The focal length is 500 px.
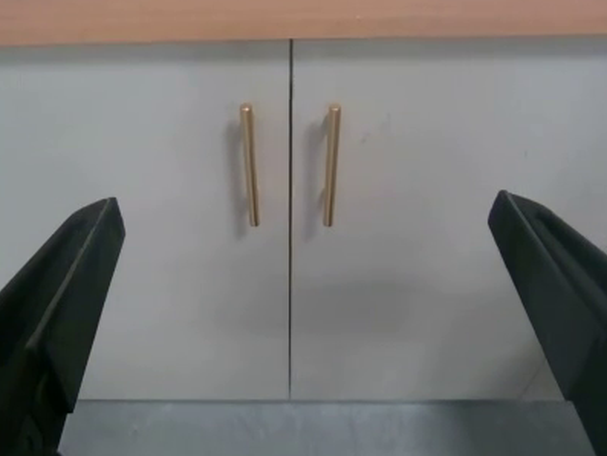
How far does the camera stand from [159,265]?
1.893 feet

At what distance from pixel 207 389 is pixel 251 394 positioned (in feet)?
0.24

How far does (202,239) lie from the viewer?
0.55m

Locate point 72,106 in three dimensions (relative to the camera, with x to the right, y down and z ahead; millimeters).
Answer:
(-205, -108, 426)

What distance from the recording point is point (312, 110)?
449 mm

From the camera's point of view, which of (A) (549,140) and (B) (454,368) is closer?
(A) (549,140)

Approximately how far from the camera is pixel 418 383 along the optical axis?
809mm

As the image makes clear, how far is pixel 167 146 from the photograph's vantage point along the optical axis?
46.3 centimetres

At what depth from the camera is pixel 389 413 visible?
3.016ft

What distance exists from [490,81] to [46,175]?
425 mm

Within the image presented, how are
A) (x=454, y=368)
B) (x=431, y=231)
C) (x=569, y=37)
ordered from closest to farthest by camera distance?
(x=569, y=37)
(x=431, y=231)
(x=454, y=368)

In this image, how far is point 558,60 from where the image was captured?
1.420 ft

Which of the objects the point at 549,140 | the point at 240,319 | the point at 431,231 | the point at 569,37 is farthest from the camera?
the point at 240,319

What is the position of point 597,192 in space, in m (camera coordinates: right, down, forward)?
(0.310, -0.038, 0.546)

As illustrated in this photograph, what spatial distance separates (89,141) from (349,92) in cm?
24.4

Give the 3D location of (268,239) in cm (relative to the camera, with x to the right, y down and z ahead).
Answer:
(-4.2, 1.3, 55.9)

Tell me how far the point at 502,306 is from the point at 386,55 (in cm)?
41.0

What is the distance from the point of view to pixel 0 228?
51.9cm

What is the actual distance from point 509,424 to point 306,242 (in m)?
0.62

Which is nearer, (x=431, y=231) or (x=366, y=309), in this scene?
(x=431, y=231)

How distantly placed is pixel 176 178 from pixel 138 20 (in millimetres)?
157

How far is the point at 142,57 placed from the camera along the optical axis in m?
0.40

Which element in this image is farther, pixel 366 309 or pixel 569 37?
pixel 366 309
